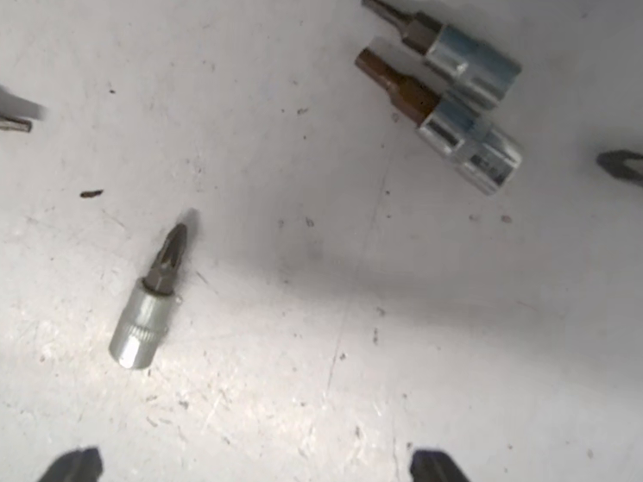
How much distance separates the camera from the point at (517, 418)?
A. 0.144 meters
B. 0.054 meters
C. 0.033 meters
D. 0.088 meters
A. 0.144 meters
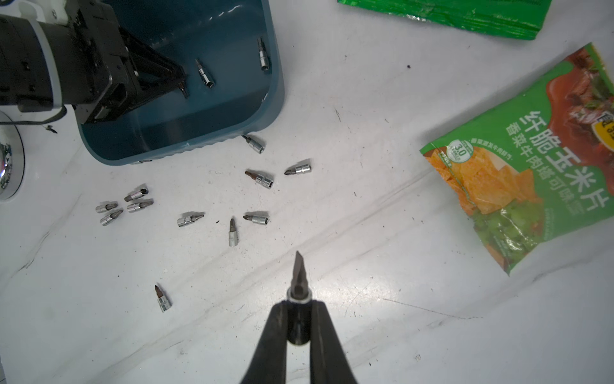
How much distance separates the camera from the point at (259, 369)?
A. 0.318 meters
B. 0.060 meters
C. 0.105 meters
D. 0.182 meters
B. 0.060 meters
